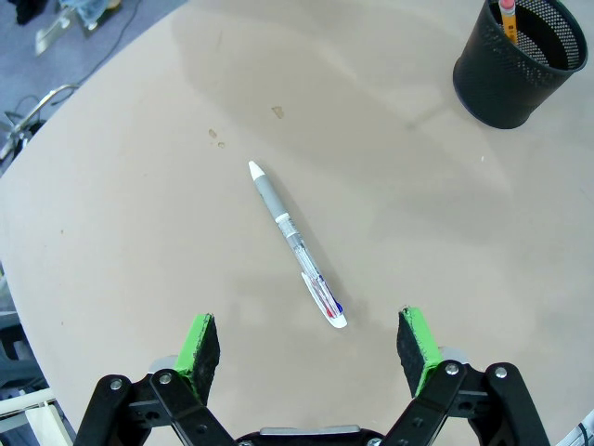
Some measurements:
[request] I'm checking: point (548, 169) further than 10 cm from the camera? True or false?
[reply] True
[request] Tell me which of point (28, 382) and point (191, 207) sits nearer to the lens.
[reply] Point (191, 207)
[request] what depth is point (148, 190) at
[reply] ~27 cm
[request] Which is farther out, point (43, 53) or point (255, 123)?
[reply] Point (43, 53)
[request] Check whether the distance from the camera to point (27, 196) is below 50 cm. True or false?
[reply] True
